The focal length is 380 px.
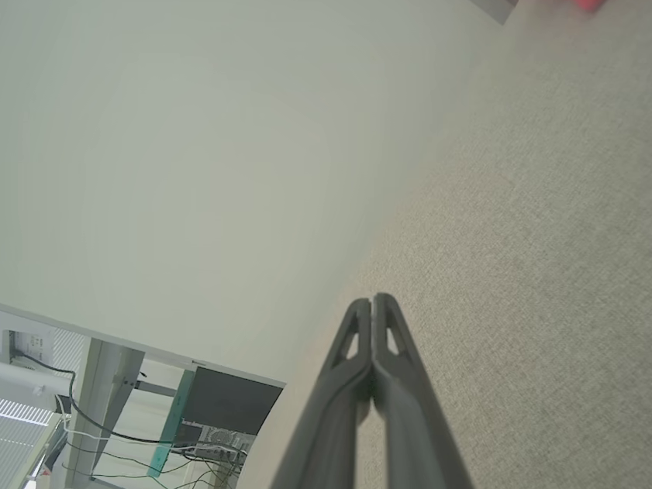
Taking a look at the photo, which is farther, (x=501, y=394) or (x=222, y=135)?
(x=222, y=135)

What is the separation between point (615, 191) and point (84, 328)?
1011 mm

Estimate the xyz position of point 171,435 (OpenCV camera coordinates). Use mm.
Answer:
(-496, 618, 1240)

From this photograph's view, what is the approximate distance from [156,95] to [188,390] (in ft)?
3.63

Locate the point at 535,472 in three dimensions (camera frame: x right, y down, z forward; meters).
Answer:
(0.089, 0.098, 0.146)

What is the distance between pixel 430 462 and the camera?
0.06 metres

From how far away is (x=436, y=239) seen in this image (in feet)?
0.97

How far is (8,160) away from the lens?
2.213 ft

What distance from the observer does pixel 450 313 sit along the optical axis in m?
0.24

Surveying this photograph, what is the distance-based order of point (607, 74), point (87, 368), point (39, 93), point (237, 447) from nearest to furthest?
point (607, 74) < point (39, 93) < point (87, 368) < point (237, 447)

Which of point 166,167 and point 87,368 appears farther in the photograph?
point 87,368

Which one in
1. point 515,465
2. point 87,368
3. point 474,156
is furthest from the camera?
point 87,368

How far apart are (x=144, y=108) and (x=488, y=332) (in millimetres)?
677

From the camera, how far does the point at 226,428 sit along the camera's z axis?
1360 millimetres

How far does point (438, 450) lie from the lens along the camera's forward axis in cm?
5.9

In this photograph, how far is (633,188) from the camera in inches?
6.14

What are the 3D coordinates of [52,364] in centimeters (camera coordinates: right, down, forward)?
(-69.0, 30.6, 101.0)

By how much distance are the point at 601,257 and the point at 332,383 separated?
148 mm

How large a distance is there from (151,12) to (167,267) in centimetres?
46.7

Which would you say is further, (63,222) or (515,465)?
(63,222)

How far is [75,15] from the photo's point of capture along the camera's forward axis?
1.945 feet

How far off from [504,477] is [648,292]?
0.10 metres

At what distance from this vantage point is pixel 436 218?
0.31m
